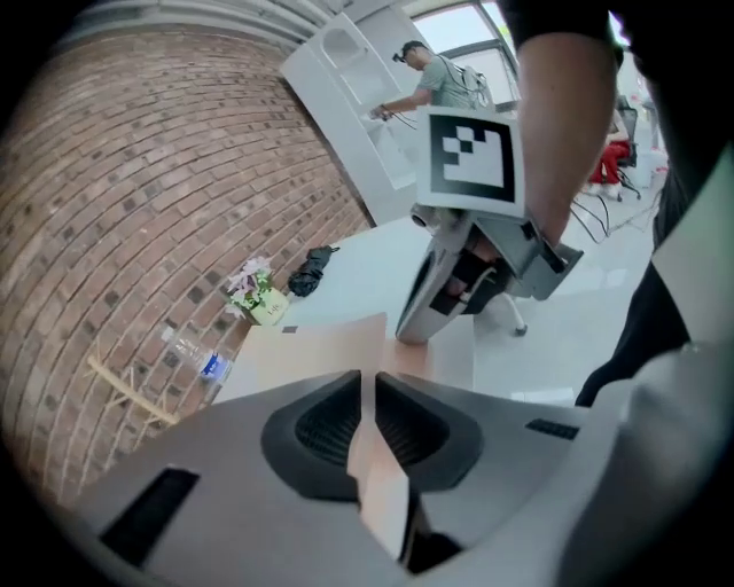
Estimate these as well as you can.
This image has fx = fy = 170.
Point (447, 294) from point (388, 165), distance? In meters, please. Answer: 1.722
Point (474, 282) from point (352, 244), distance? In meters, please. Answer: 0.611
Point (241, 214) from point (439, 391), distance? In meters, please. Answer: 0.756
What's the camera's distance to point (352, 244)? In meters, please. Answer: 0.684
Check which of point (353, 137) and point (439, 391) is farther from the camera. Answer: point (353, 137)
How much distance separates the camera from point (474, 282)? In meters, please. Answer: 0.115
